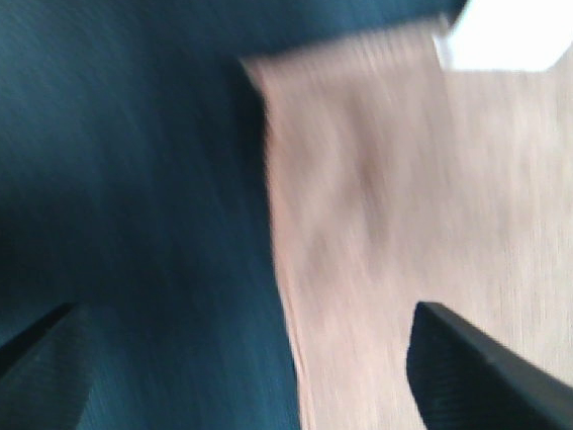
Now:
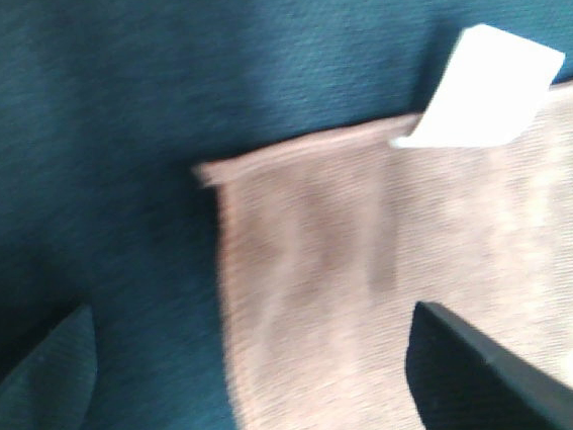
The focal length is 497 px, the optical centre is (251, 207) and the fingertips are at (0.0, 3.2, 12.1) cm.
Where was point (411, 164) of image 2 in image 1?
[451, 79]
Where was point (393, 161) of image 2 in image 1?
[433, 73]
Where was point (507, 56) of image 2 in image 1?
out of view
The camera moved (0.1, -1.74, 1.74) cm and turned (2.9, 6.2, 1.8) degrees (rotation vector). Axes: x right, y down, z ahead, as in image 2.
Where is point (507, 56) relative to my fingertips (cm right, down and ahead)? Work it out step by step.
In image 1: out of view, so can't triangulate
Estimated depth: about 11.7 cm
Right of the camera = (x - centre x) * depth / focal length = (507 - 251) * 11.7 / 497 = 6.0 cm
Down from the camera = (y - centre y) * depth / focal length = (56 - 207) * 11.7 / 497 = -3.6 cm
From the fingertips = (right, down, depth) - fingertips = (6.0, -3.6, 11.7) - (0.0, 3.2, 12.1) = (6.0, -6.8, -0.4) cm
Between the fingers? no
